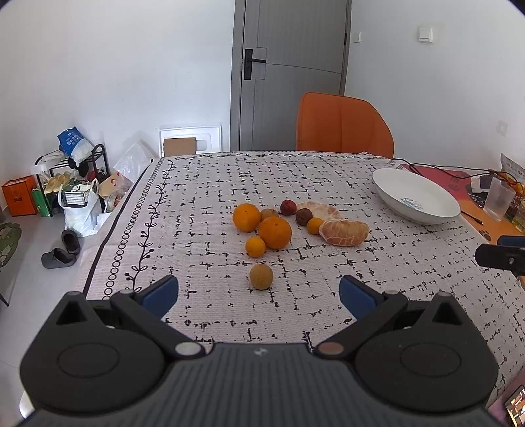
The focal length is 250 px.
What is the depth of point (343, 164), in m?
0.581
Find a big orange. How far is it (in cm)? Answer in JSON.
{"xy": [274, 230], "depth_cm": 30.3}
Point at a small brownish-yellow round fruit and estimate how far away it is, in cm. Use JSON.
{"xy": [261, 275], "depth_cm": 25.5}
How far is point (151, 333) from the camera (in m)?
0.063
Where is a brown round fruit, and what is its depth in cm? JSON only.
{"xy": [303, 215], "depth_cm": 35.7}
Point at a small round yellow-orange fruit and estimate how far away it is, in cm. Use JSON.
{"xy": [246, 215], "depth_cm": 33.0}
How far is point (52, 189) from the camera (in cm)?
139.9
